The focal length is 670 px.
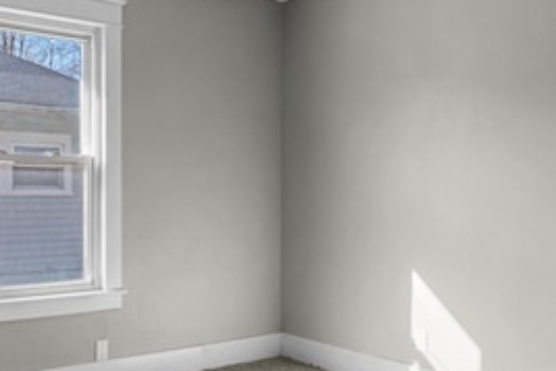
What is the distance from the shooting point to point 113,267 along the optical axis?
4.04m

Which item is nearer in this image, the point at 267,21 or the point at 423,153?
the point at 423,153

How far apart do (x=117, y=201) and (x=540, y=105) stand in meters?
2.41

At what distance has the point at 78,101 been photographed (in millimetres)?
4017

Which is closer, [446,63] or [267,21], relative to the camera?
[446,63]

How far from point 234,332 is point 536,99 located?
2425 mm

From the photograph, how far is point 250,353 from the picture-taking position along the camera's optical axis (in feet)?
15.7

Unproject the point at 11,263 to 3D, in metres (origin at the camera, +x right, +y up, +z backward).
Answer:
(-1.55, -0.45, -3.67)

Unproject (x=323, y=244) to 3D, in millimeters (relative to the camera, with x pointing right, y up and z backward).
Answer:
(294, -420, -4759)

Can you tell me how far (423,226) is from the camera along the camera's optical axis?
13.8ft

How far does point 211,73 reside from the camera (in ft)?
15.2

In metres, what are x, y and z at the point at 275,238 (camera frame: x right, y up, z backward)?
(-0.04, -0.40, -5.03)

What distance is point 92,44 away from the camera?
4.06 metres

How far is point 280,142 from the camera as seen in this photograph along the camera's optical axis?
5061 millimetres

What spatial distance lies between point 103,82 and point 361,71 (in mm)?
1692

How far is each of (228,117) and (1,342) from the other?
2.17m

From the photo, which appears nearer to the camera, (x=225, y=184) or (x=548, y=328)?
(x=548, y=328)

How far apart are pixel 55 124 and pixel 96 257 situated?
86cm

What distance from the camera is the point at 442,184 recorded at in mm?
4146

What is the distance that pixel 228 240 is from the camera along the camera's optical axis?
4725mm

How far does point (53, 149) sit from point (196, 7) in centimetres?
144
